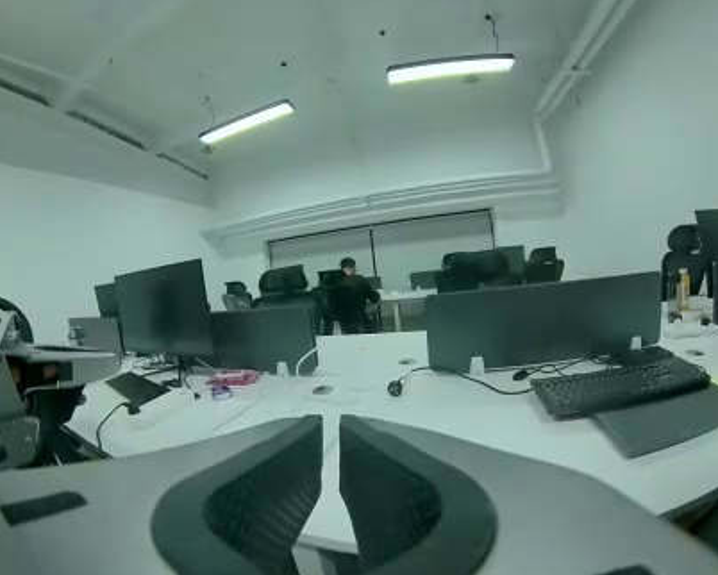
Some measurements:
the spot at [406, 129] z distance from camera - 333 centimetres.
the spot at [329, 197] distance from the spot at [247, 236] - 157 centimetres.
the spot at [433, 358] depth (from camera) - 81 centimetres.
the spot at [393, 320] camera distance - 345 centimetres.
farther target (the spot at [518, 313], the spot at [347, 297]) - The spot at [347, 297].
